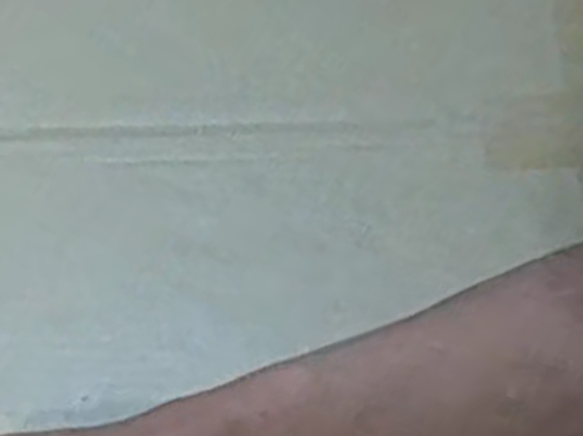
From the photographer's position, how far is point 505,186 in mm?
514

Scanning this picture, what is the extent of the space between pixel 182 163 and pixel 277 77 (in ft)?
0.228

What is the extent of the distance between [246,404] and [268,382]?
0.040 ft

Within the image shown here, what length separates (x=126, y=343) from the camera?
483mm

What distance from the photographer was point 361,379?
1.261 feet

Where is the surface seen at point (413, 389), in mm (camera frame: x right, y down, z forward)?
(44, 62, 387)

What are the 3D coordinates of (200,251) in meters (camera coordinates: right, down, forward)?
(-0.044, 0.016, 0.505)

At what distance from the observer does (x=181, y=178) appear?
0.525 m

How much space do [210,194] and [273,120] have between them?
0.172 ft

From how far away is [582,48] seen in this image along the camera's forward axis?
1.821 feet

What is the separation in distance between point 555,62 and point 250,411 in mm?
270

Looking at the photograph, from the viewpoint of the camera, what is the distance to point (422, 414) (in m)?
0.388

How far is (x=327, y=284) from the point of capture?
49.7cm

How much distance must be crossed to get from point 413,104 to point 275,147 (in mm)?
73

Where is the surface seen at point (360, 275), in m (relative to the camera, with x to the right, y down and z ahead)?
(0.032, 0.027, 0.499)

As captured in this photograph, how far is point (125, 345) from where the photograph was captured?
0.483m

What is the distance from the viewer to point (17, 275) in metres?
0.496

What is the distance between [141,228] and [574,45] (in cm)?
24.2
